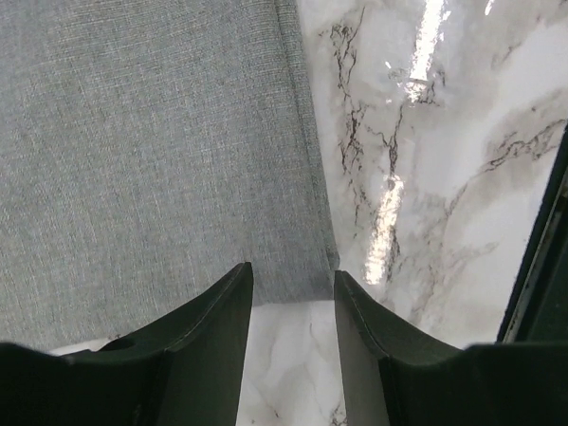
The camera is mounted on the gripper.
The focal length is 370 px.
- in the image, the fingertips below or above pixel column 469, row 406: Above
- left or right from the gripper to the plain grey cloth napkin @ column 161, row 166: Left
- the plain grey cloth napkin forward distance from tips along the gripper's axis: 5.6 centimeters
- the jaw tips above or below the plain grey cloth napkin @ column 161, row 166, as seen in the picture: Below
